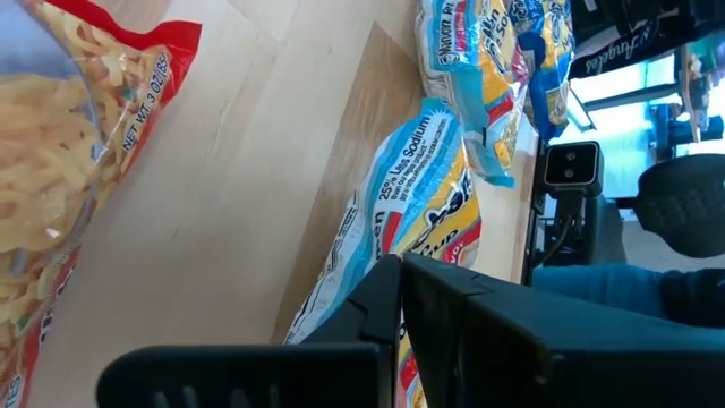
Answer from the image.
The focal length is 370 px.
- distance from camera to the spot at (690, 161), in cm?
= 106.3
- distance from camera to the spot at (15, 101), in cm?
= 7.3
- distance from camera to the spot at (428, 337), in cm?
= 7.8
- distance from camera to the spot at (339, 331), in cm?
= 6.2
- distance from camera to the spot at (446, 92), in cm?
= 19.3
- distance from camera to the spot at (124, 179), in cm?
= 12.1
